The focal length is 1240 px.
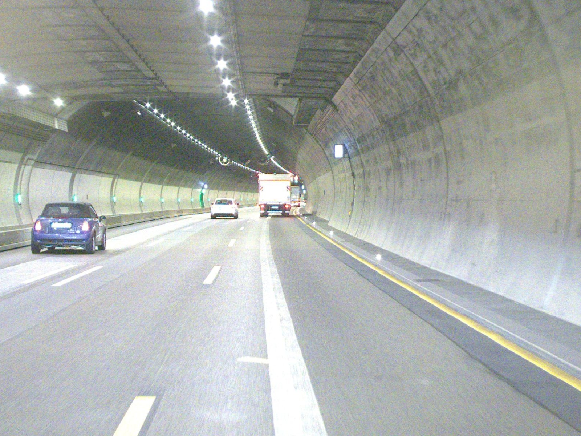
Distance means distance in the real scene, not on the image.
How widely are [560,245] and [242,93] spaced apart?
27162 millimetres

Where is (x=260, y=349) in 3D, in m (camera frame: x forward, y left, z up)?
(12.63, 0.31, -1.33)

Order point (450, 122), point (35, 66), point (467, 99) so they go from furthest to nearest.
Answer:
point (35, 66)
point (450, 122)
point (467, 99)

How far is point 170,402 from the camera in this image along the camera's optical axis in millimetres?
9333

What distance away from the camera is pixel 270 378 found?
10800 mm

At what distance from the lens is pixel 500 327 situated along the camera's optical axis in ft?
47.5

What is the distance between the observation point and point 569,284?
49.5ft

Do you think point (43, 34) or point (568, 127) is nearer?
point (568, 127)

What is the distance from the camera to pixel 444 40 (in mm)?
21609

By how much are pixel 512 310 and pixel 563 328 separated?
2.40 m

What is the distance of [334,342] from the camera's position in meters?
13.6

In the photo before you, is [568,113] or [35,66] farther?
[35,66]

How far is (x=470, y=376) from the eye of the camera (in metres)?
10.8

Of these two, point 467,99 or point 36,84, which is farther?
point 36,84

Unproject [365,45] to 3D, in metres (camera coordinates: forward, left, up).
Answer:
(28.29, -1.70, 3.89)

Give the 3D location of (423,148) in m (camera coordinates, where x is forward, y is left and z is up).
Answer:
(30.01, -3.20, 1.66)

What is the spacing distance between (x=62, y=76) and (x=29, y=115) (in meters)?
14.5

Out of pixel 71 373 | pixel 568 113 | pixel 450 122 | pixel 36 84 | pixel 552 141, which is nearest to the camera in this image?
pixel 71 373

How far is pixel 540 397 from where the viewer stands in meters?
9.71

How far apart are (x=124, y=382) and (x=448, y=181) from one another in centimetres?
1695

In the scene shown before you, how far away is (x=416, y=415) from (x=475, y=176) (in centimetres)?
1453

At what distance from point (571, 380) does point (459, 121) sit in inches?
540

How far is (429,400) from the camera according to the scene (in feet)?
31.6
